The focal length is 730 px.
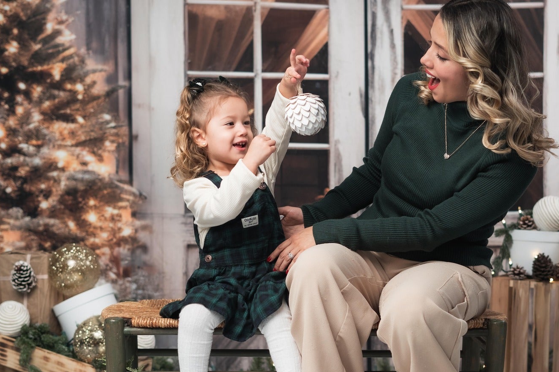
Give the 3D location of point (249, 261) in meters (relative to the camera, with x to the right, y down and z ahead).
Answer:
(-0.08, 0.20, 1.99)

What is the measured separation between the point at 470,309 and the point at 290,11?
5.79 ft

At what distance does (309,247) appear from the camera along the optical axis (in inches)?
73.2

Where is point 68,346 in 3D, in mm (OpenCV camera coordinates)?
(-770, 589, 2714)

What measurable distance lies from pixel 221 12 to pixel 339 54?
0.52m

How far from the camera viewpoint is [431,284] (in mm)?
1733

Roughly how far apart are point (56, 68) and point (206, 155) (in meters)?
1.26

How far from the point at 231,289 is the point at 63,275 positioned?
3.39 ft

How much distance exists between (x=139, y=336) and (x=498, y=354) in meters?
1.25

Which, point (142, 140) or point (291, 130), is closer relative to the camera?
point (291, 130)

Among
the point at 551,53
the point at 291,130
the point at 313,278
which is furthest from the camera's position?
the point at 551,53

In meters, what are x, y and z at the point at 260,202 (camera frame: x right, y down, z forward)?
(-0.05, 0.05, 2.02)

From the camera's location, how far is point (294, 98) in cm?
199

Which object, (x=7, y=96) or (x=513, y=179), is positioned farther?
(x=7, y=96)

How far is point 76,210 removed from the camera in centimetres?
313

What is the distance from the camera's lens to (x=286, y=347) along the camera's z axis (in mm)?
1795

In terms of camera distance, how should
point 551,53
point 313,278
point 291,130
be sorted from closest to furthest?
point 313,278 < point 291,130 < point 551,53

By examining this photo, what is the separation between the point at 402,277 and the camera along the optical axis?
1.83 metres

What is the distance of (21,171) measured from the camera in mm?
3109

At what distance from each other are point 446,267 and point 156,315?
759mm

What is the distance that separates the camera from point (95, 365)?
2573 mm

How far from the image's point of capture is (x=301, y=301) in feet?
5.68

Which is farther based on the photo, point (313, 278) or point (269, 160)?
point (269, 160)
